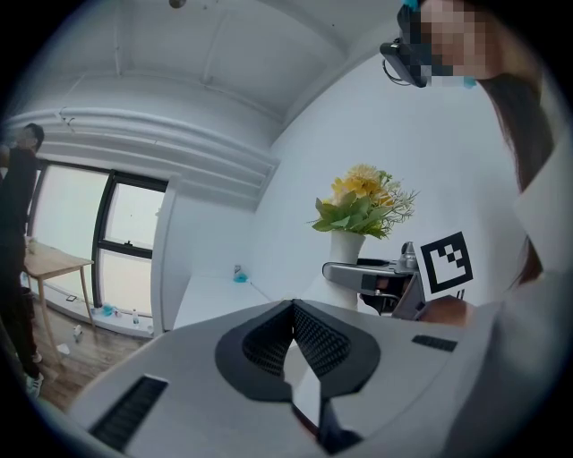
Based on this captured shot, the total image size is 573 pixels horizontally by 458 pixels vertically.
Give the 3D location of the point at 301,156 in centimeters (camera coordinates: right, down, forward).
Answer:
(9.9, -54.0, 91.0)

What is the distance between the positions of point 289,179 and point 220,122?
114.0 centimetres

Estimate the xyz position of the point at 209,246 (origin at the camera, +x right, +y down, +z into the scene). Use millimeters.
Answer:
(-763, 159, 1203)

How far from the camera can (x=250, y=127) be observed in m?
1.40

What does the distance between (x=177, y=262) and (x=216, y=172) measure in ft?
3.20

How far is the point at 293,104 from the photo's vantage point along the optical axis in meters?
1.48

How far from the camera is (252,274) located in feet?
4.15

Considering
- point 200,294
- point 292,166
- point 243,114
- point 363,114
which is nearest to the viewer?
point 363,114

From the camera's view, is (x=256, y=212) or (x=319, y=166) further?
(x=256, y=212)

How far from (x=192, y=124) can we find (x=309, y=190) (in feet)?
3.29

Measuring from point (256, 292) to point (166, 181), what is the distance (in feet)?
4.84

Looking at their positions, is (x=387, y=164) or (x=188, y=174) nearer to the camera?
(x=387, y=164)

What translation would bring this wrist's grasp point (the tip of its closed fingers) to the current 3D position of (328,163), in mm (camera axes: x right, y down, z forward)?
(212, -418, 566)

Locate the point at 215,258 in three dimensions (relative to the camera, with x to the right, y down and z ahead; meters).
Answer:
(-0.710, 0.276, 1.225)

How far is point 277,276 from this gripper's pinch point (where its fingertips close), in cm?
83.1

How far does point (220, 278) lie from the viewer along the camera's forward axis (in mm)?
1215

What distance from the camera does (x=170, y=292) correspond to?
952 mm

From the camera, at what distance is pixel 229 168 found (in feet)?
4.32

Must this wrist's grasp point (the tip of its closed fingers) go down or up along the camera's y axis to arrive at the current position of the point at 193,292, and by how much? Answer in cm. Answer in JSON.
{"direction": "down", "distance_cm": 35.0}

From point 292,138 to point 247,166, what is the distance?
51.5 cm

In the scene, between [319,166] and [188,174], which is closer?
[319,166]

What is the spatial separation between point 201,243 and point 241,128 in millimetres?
1376

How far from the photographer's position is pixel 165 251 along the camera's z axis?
0.97 meters

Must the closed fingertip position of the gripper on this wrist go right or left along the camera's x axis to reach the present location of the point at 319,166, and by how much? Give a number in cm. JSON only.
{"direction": "right", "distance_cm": 17.6}

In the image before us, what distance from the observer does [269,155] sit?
1123mm

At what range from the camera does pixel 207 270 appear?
1.17 m

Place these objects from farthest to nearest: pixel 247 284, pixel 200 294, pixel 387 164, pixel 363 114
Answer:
pixel 247 284, pixel 200 294, pixel 363 114, pixel 387 164
